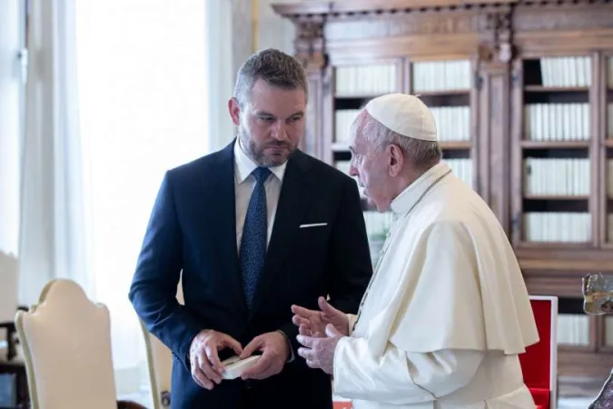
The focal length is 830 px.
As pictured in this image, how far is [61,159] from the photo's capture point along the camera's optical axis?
4883 mm

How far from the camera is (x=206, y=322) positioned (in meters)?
2.08

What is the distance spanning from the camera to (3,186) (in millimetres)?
4586

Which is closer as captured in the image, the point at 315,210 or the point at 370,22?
the point at 315,210

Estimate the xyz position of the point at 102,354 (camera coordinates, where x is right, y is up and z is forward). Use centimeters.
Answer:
(-70, -51, 282)

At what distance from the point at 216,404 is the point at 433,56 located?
4653 millimetres

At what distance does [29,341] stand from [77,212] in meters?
2.58

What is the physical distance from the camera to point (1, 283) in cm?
450

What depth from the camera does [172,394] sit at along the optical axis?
218 centimetres

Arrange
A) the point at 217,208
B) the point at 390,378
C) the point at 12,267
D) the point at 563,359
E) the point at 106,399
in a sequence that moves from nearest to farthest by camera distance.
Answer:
the point at 390,378 → the point at 217,208 → the point at 106,399 → the point at 12,267 → the point at 563,359

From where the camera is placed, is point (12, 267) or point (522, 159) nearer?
point (12, 267)

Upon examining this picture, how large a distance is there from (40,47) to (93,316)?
248 cm

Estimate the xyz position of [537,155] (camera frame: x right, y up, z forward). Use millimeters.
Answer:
(1786, 376, 6391)

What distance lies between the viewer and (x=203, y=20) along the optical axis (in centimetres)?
610

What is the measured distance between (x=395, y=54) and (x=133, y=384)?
3100mm

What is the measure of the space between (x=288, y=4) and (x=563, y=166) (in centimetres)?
240

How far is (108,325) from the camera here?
292 centimetres

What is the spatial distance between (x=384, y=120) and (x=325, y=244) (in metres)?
0.43

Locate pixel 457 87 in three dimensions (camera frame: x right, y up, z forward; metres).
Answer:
(1.15, 0.89, 6.28)

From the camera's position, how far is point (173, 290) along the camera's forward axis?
7.06 feet

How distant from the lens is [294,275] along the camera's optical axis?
2070 mm

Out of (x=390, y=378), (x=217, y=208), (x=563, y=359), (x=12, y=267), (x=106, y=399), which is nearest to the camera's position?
(x=390, y=378)

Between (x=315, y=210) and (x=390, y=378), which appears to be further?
(x=315, y=210)
